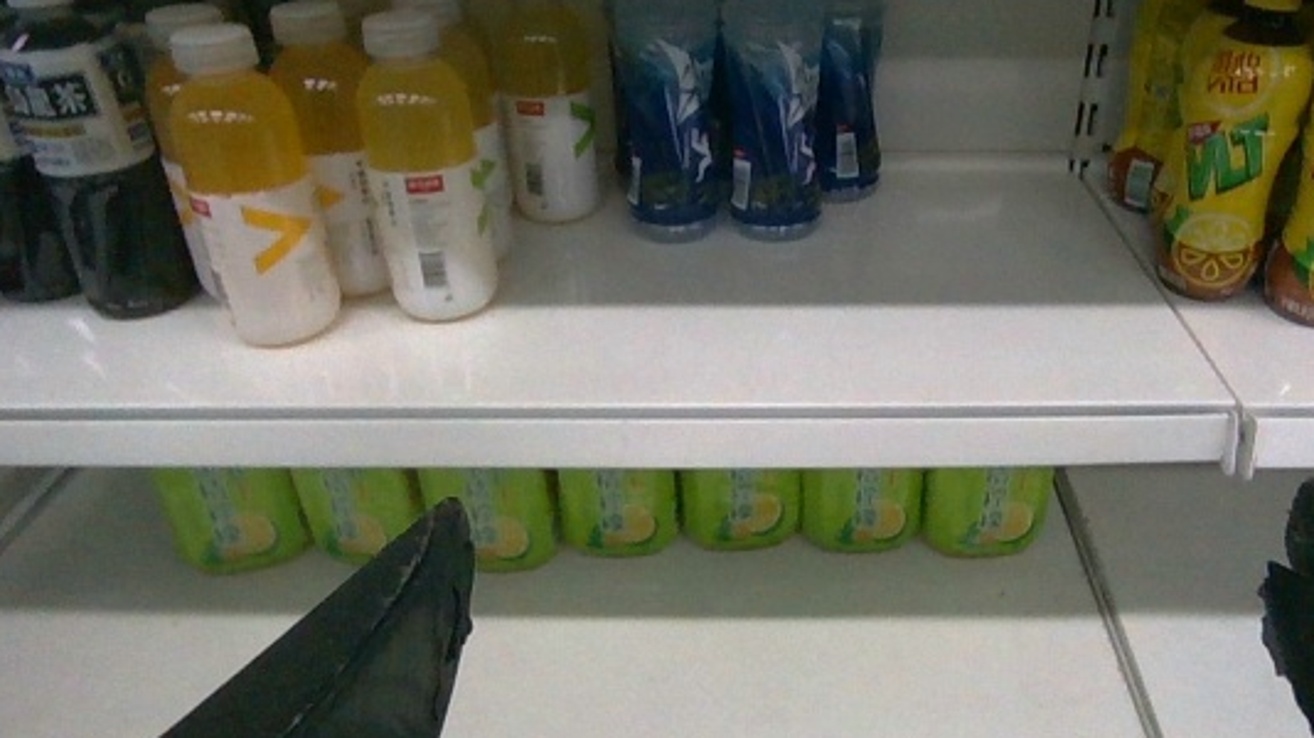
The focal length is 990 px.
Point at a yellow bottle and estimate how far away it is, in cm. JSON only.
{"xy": [234, 126], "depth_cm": 53.8}
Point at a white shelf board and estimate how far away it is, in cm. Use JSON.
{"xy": [788, 692], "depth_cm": 69.9}
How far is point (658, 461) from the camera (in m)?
0.554
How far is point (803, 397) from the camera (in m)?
0.560
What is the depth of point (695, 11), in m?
0.664
